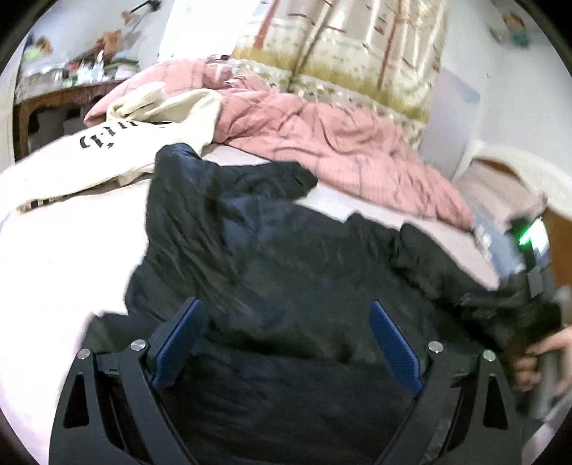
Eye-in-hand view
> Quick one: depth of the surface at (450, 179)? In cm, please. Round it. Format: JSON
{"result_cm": 120}
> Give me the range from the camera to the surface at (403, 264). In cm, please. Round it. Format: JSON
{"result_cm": 27}
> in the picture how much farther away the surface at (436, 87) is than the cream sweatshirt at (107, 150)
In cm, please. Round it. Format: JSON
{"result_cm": 59}
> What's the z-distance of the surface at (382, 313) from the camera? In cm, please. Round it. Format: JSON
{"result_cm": 9}
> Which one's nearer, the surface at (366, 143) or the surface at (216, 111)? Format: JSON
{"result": "surface at (216, 111)"}
